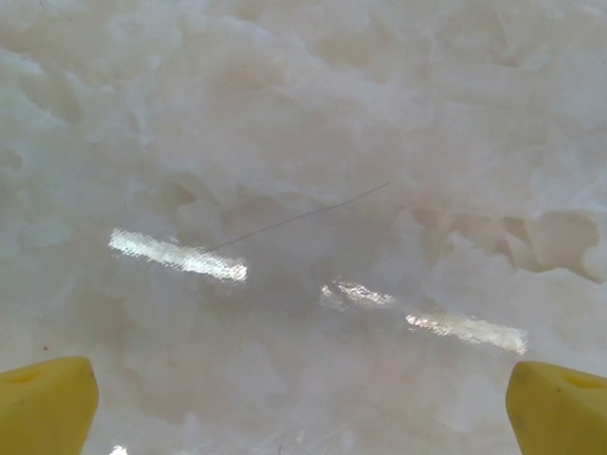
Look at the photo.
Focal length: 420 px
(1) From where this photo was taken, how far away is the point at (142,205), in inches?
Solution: About 6.2 inches
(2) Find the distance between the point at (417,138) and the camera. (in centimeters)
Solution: About 16.6 centimeters
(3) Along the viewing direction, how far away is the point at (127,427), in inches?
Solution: About 5.9 inches
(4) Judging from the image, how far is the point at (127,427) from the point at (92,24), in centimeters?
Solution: About 15.7 centimeters
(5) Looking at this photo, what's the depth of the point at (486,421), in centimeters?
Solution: About 15.6 centimeters
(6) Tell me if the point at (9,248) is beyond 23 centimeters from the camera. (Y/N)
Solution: N
